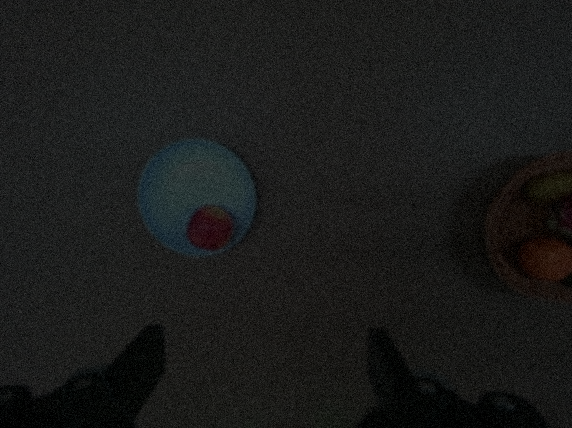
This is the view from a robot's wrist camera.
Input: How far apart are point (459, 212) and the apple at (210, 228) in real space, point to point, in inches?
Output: 16.8 inches
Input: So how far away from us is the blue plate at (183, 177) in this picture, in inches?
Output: 23.3 inches
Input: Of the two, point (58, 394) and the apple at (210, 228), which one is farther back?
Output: The apple at (210, 228)
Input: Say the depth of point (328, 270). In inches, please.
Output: 24.6 inches
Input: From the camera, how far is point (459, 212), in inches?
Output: 23.9 inches
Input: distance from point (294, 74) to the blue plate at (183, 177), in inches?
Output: 10.0 inches
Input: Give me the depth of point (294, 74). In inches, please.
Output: 22.3 inches
